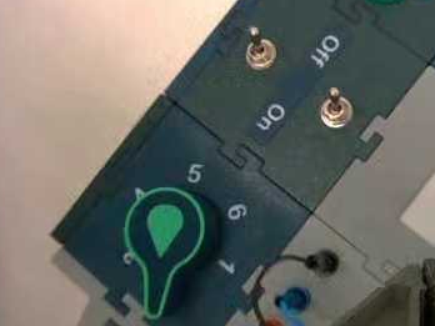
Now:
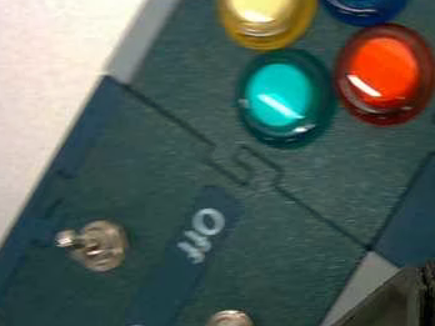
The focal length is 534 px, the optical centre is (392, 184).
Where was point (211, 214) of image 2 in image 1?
[333, 39]
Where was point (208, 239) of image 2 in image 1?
[328, 53]
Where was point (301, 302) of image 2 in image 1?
[383, 94]
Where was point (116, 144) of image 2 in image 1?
out of view
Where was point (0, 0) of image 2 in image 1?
out of view
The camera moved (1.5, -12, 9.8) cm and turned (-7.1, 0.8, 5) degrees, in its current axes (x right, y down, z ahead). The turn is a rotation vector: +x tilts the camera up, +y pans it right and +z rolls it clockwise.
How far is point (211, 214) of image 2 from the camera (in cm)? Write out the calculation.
Same point in image 1: (333, 39)
Lens distortion: small
Without the rotation = (333, 39) rotated by (7.1, -0.8, -5) degrees = (307, -29)
Parallax in y = -29 − 214 = -243 px
Pixels from centre = -29 − 184 = -213 px
Depth = (focal length × move down − pixels from centre × move ahead) / parallax = (534 × (-12) − (-213) × 9.8) / (-243) = (-6408 − (-2087.4)) / (-243) = -4320.6 / (-243) = 17.8 cm
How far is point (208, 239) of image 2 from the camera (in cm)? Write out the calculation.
Same point in image 1: (328, 53)
Lens distortion: small
Without the rotation = (328, 53) rotated by (7.1, -0.8, -5) degrees = (303, -13)
Parallax in y = -13 − 239 = -252 px
Pixels from centre = -13 − 184 = -197 px
Depth = (focal length × move down − pixels from centre × move ahead) / parallax = (534 × (-12) − (-197) × 9.8) / (-252) = (-6408 − (-1930.6)) / (-252) = -4477.4 / (-252) = 17.8 cm
